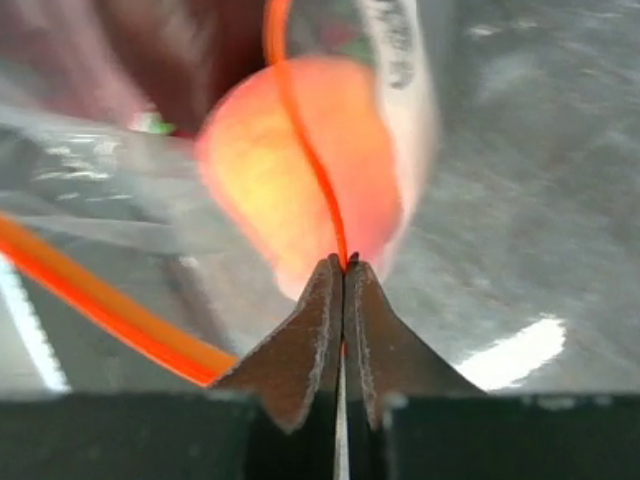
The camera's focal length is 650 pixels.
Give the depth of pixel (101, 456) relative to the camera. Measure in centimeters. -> 3 centimeters or so.
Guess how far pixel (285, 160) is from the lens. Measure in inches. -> 7 inches or so.
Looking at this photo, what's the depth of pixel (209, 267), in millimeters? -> Maybe 399 millimeters.
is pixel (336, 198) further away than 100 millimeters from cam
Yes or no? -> yes
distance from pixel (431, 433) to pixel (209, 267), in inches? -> Straight line: 15 inches.
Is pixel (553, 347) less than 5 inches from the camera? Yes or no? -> no
